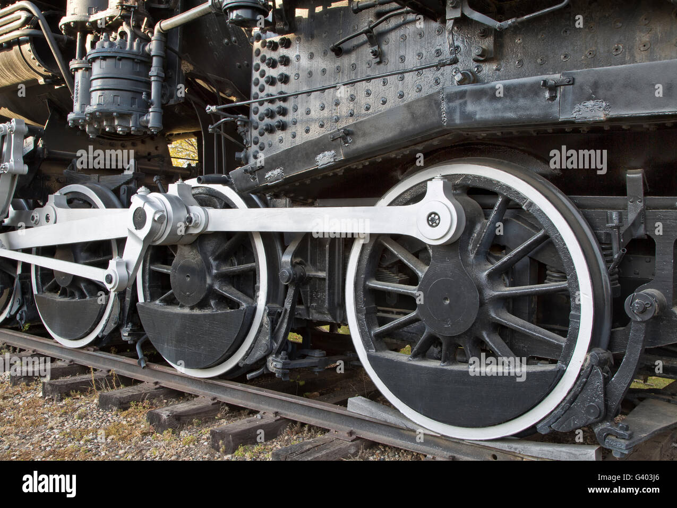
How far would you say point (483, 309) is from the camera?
2894 mm

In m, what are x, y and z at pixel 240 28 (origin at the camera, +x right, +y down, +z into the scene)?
(-0.71, -1.64, 4.58)

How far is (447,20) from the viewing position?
2.92 meters

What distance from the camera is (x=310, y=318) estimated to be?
3837mm

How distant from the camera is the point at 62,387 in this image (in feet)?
15.0

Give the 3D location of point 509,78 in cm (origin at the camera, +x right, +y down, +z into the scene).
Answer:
(77, -79, 283)

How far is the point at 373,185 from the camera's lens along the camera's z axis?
3.72 meters

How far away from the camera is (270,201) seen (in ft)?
13.2

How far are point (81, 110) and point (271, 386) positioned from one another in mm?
2524

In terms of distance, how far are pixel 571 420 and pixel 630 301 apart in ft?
1.82

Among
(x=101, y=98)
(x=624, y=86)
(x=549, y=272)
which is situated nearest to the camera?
(x=624, y=86)

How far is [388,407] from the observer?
3.42 metres

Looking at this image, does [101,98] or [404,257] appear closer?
[404,257]

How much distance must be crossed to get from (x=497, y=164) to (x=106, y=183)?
3757 mm

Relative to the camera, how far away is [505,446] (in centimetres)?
286

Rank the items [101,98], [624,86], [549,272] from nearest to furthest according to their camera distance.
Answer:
[624,86] → [549,272] → [101,98]

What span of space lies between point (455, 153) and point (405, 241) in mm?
536

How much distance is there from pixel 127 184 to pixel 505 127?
3.68 metres

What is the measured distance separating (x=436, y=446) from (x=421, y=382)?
0.32 m

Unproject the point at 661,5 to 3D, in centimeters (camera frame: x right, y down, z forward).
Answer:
(128, -98, 247)

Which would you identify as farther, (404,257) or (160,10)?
(160,10)

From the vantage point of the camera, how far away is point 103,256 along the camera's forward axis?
17.6ft

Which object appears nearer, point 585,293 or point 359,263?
point 585,293
